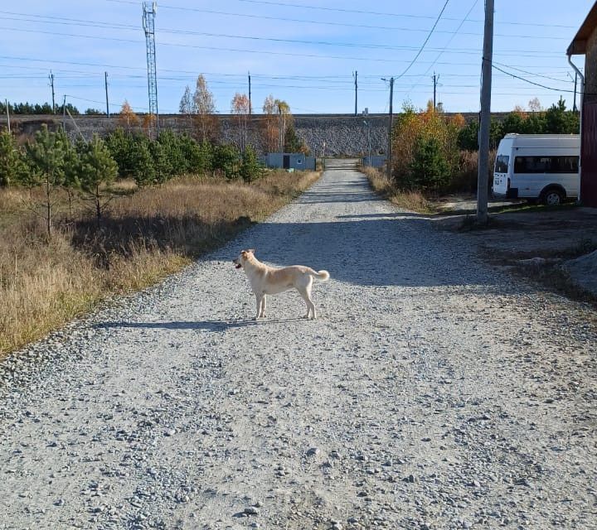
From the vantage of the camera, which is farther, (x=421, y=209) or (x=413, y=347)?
(x=421, y=209)

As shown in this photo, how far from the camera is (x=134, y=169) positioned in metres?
44.3

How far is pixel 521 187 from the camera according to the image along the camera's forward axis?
27.0m

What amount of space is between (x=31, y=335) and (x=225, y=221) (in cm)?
1345

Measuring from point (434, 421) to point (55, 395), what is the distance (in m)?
3.15

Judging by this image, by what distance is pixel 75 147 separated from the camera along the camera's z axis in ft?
83.4

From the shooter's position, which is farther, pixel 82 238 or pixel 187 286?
pixel 82 238

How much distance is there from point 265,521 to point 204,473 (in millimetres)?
685

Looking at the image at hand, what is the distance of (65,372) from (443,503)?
3.92 m

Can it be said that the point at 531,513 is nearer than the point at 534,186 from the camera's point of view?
Yes

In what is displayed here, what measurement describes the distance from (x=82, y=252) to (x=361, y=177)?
55.6 meters

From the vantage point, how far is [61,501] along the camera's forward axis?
3.64 metres

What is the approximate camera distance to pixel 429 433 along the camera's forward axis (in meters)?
4.54

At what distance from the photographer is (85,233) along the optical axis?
786 inches

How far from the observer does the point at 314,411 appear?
197 inches

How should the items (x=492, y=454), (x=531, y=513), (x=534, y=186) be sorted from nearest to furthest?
(x=531, y=513)
(x=492, y=454)
(x=534, y=186)

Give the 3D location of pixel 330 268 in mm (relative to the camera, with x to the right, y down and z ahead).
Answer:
(600, 70, 12016)

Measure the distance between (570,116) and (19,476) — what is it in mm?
48655

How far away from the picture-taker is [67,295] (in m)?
9.16

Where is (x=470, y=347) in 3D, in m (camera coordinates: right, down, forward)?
(1.82, 0.87, 6.75)

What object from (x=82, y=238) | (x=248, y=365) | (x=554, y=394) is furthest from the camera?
(x=82, y=238)

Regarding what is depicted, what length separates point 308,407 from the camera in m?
5.08

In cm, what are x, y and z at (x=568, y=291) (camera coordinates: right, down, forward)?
(399, 40, 945)
